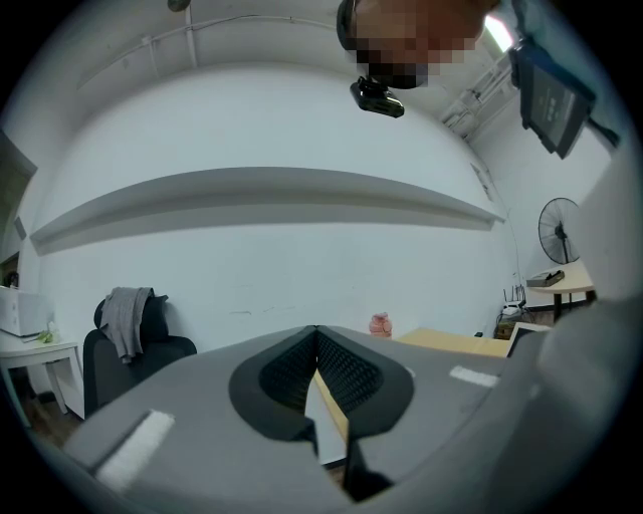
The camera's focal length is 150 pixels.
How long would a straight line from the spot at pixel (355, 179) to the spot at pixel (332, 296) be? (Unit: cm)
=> 52.1 cm
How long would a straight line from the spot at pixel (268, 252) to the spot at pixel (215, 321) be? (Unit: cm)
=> 33.8 cm
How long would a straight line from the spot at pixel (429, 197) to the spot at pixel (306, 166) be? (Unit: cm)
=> 79.7 cm
